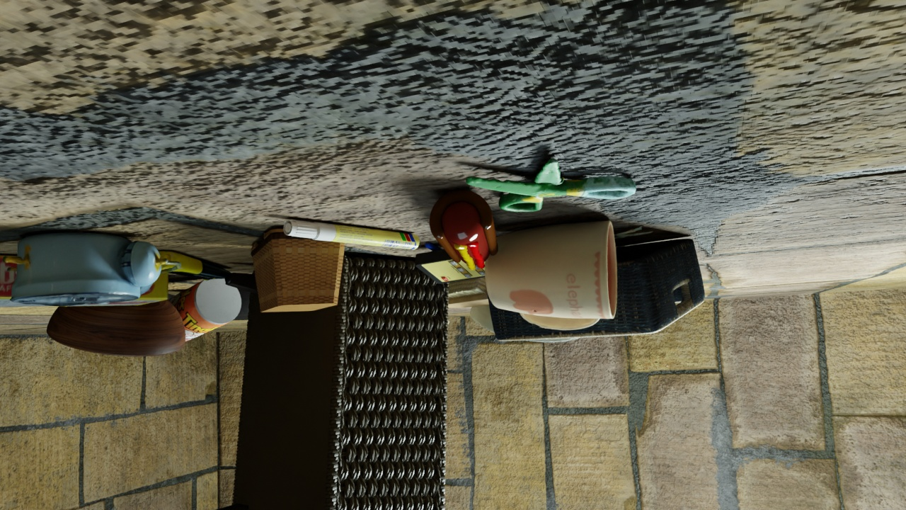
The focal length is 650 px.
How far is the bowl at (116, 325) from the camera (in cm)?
76.6
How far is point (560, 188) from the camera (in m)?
0.387
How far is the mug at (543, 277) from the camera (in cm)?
56.9
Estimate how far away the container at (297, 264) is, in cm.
56.1
